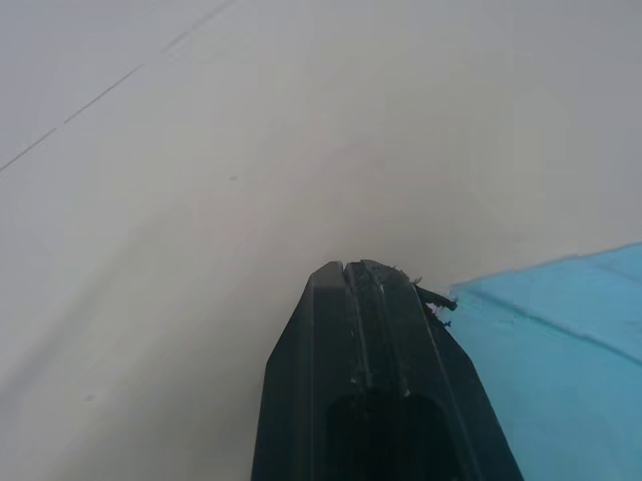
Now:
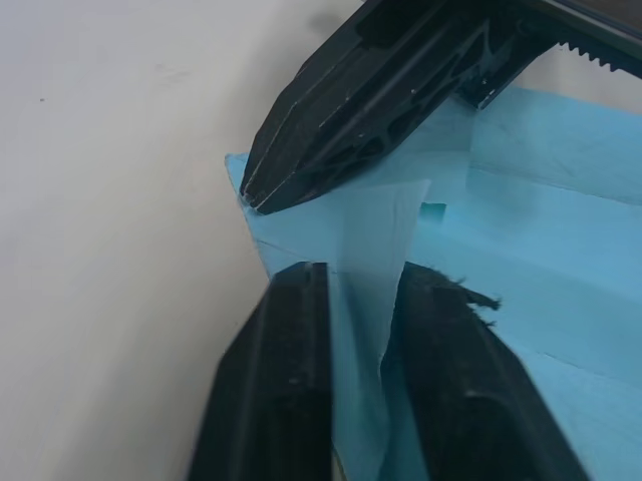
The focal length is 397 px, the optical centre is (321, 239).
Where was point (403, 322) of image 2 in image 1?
on the gripper
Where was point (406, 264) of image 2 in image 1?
moved
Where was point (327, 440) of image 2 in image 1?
on the gripper
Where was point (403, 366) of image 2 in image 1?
on the gripper
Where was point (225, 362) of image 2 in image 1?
on the gripper
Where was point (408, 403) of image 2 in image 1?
on the gripper
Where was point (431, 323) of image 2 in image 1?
on the gripper
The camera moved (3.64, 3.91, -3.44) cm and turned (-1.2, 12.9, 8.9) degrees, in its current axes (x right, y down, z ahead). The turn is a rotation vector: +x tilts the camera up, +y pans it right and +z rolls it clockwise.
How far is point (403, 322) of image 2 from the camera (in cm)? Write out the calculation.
Same point in image 1: it moves with the camera, so can't triangulate
Depth by eye ≈ 7.6 cm
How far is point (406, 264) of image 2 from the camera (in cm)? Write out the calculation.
Same point in image 1: it moved, so can't triangulate
Depth by eye ≈ 9.1 cm
